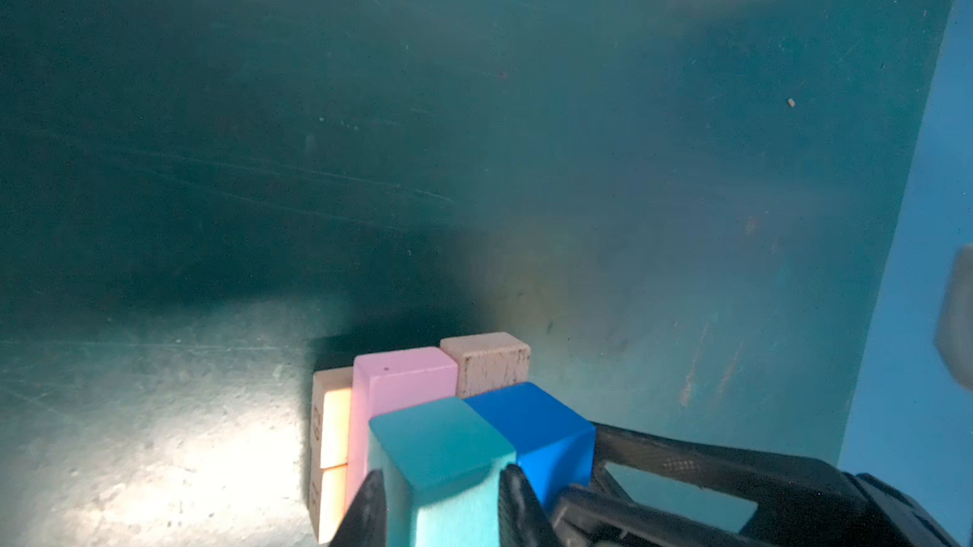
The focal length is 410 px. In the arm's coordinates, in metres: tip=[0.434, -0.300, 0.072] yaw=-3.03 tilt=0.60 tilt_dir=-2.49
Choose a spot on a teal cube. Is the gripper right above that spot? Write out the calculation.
Teal cube: at (439, 453)
Going straight down, the gripper lands at: (438, 484)
Offset right in the image ≈ 0.005 m
Offset up in the image ≈ 0.001 m
Image right, in the arm's axes = (cos(yaw), sin(yaw)) = (cos(-3.03), sin(-3.03)) = (-0.994, -0.111)
Image up, in the arm's axes = (-sin(yaw), cos(yaw)) = (0.111, -0.994)
Move = offset right × image right + offset up × image up = 0.005 × (-0.994, -0.111) + 0.001 × (0.111, -0.994) = (-0.005, -0.002) m
New position = tip + move = (0.434, -0.300) + (-0.005, -0.002) = (0.429, -0.302) m
Length of the move = √((-0.005)² + (-0.002)²) = 0.005 m
Lined up (within 0.02 m)? 0.005 < 0.02, so yes
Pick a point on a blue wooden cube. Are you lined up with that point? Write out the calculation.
Blue wooden cube: at (550, 433)
Going straight down, the gripper lands at: (438, 484)
Offset right in the image ≈ 0.042 m
Offset up in the image ≈ -0.005 m (as if seen from straight overhead; perspective puts the point's pixel above the landing spot)
Image right, in the arm's axes = (cos(yaw), sin(yaw)) = (cos(-3.03), sin(-3.03)) = (-0.994, -0.111)
Image up, in the arm's axes = (-sin(yaw), cos(yaw)) = (0.111, -0.994)
Move = offset right × image right + offset up × image up = 0.042 × (-0.994, -0.111) + (-0.005) × (0.111, -0.994) = (-0.042, 0.000) m
New position = tip + move = (0.434, -0.300) + (-0.042, 0.000) = (0.392, -0.300) m
Length of the move = √((-0.042)² + 0.000²) = 0.042 m
Lined up (within 0.02 m)? 0.042 ≥ 0.02, so no
